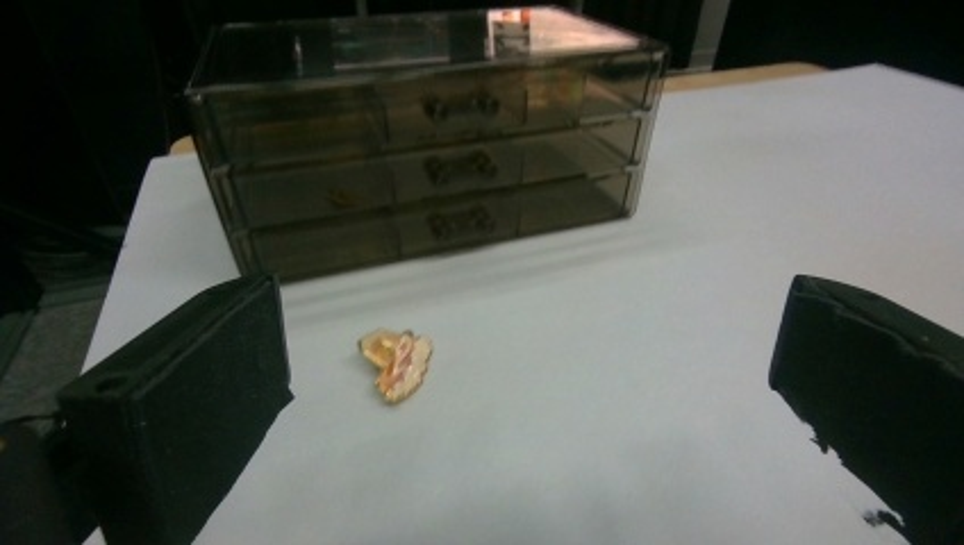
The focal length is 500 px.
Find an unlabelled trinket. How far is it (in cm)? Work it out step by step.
Pixel: (396, 364)
Endpoints: (380, 369), (430, 346)
Size in pixels = √((430 − 380)² + (369 − 346)²) = 55 px
Physical size ≈ 2.5 cm
Depth = focal length × physical size ÷ size in pixels = 500 × 2.5 ÷ 55 = 22.7 cm
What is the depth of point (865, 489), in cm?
17.8
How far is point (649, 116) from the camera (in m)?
0.281
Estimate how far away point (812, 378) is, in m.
0.078
